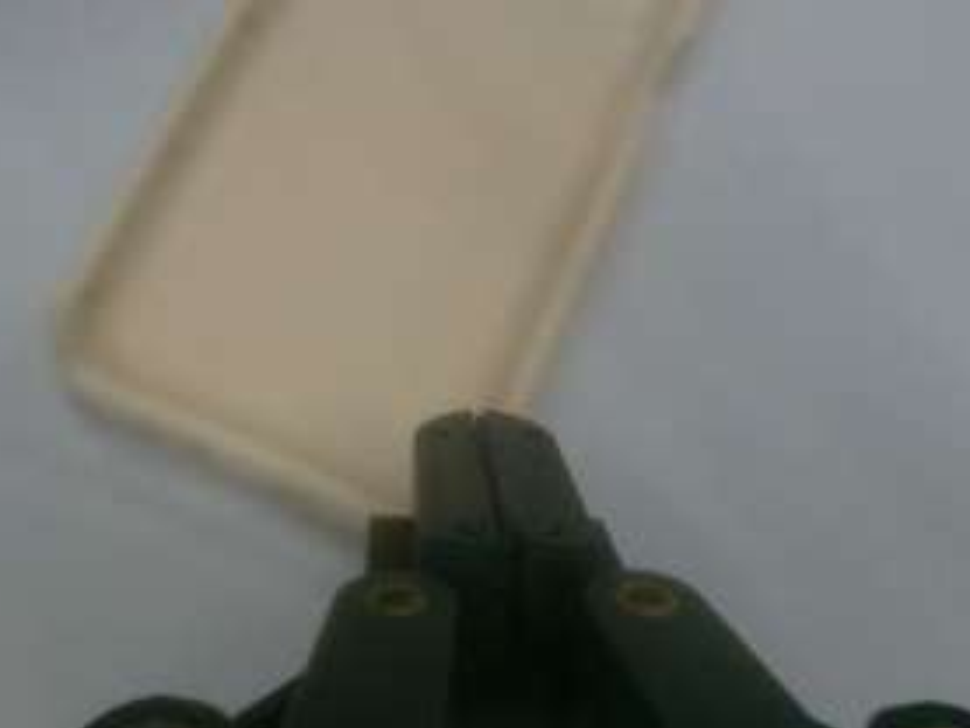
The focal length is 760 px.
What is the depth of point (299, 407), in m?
0.138
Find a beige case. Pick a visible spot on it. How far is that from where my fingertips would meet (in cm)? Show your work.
Where the fingertips would meet: pixel (465, 463), depth: about 11.2 cm
Beige case: pixel (320, 295), depth: about 14.3 cm
Ahead = object depth - fingertip depth = 14.3 - 11.2 = 3.1 cm
Right of the fingertips: about -2.5 cm
Down from the fingertips: about -3.0 cm
Total distance = sqrt(ahead^2 + right^2 + down^2) = sqrt(3.1^2 + (-2.5)^2 + (-3.0)^2) = 5.0 cm
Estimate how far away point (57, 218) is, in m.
0.147
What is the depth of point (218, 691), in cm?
12.6
